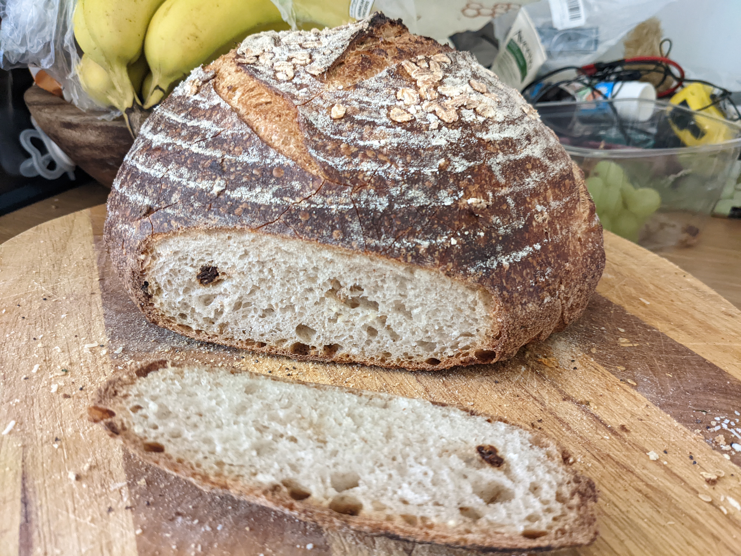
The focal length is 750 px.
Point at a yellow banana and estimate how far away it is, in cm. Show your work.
Location: (103, 80)
Opposite edges: (80, 81), (145, 73)
Size in pixels = √((145 − 80)² + (81 − 73)²) = 65 px
Real size ≈ 3.6 cm
Depth = focal length × real size ÷ size in pixels = 750 × 3.6 ÷ 65 = 41.5 cm
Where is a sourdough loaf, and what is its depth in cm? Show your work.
Location: (353, 207)
Opposite edges: (116, 181), (598, 229)
Size in pixels = √((598 − 116)² + (229 − 181)²) = 484 px
Real size ≈ 20.2 cm
Depth = focal length × real size ÷ size in pixels = 750 × 20.2 ÷ 484 = 31.3 cm
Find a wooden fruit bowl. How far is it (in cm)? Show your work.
Location: (81, 134)
Opposite edges: (25, 93), (121, 164)
Size in pixels = √((121 − 25)² + (164 − 93)²) = 119 px
Real size ≈ 6.9 cm
Depth = focal length × real size ÷ size in pixels = 750 × 6.9 ÷ 119 = 43.5 cm
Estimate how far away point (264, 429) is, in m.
0.28
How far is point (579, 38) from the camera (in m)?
0.54
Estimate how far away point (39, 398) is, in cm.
29.8
